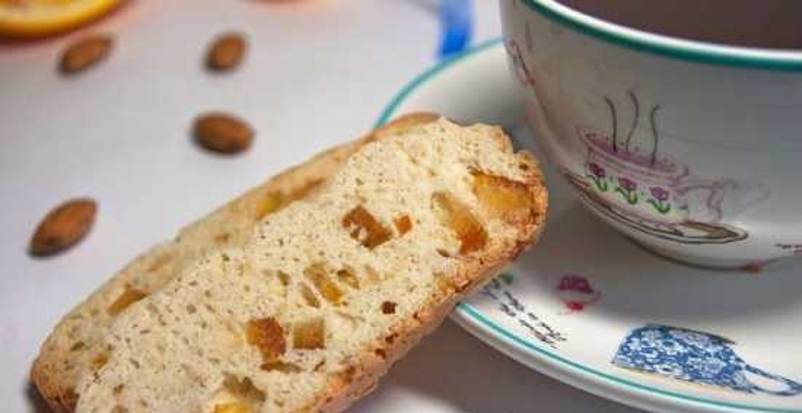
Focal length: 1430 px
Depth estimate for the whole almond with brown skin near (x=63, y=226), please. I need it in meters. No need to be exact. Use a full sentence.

Seen from the camera, the whole almond with brown skin near (x=63, y=226) lies at a depth of 0.37 m.

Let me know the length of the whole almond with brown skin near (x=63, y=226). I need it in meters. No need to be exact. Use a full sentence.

In real life, the whole almond with brown skin near (x=63, y=226) is about 0.02 m long.

